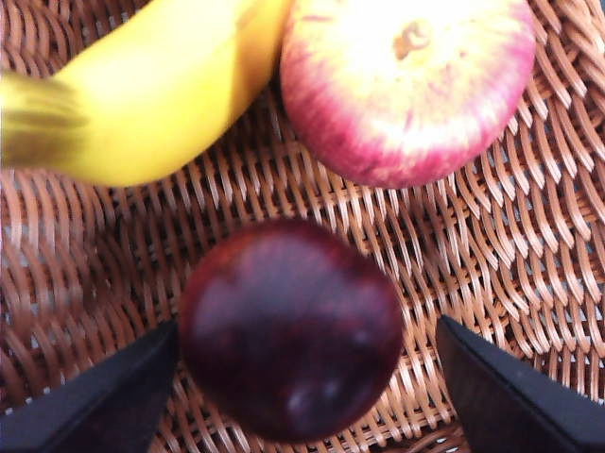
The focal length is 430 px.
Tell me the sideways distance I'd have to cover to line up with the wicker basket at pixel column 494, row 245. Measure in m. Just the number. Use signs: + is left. -0.070
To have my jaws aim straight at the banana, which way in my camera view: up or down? up
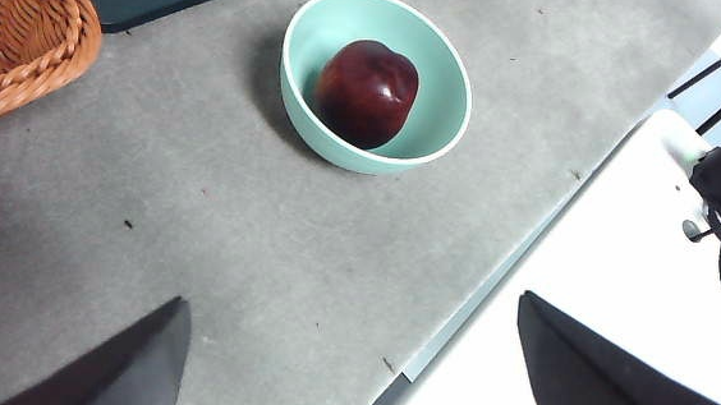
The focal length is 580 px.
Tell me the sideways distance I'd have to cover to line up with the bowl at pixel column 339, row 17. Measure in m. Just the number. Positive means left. +0.012
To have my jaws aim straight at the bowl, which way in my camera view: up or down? up
